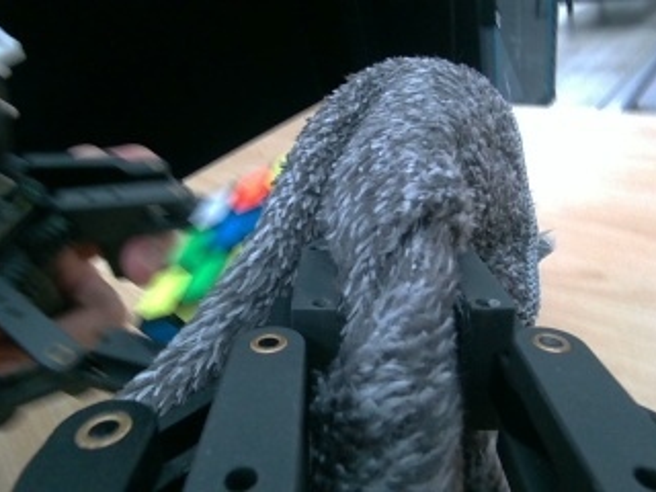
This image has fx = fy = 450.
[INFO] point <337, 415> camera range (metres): 0.069
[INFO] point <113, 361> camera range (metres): 0.140
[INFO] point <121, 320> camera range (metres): 0.215
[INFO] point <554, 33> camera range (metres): 1.714
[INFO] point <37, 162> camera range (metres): 0.179
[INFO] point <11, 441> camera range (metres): 0.281
